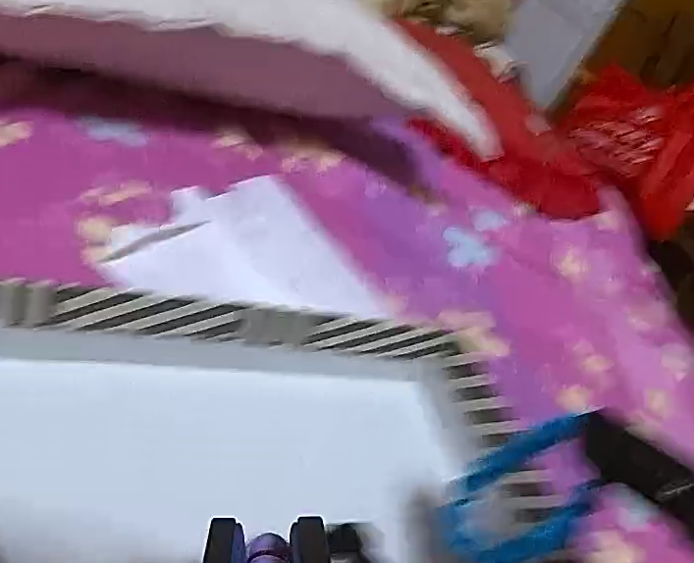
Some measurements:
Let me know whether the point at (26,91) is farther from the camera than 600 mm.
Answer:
no
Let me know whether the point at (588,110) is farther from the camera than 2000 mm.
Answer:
no
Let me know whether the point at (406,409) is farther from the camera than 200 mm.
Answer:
yes
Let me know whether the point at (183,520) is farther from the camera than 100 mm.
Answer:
yes
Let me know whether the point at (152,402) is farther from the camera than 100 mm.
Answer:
yes
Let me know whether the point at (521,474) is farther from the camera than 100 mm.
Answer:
yes
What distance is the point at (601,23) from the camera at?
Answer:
about 1142 mm
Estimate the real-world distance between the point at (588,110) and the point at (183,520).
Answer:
about 1283 mm
